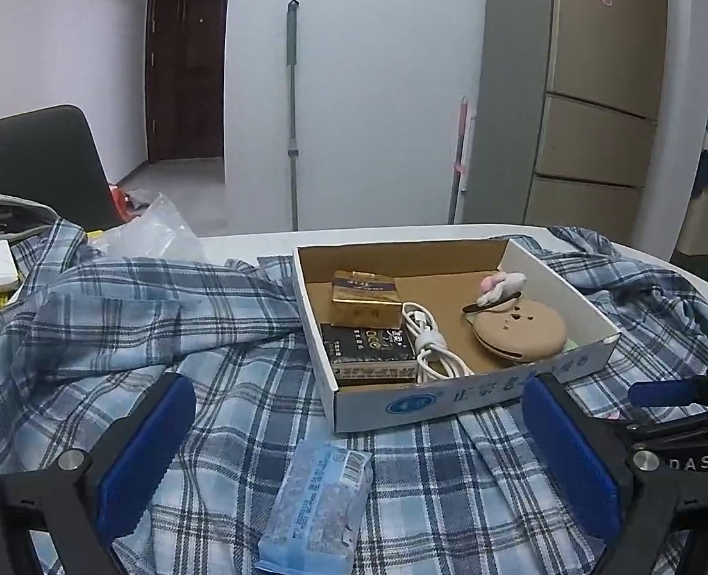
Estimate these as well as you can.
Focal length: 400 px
**am i right that the shirt at (103,342) is further from camera than the fridge at (584,85)
Yes or no?**
no

**I'd like the distance from the camera to the black chair at (40,163). In cm, please.**
Depth: 63.8 cm.

**distance from camera to the plastic bag at (155,233)? In cm, please.**
Roughly 35.4 cm.

**Depth reading at the blue tissue pack at (315,508)? In cm, please.**
I'd say 16.2 cm.

**From the fridge at (584,85), how far is the shirt at (103,342)? In cm, please.**
approx 125.2 cm

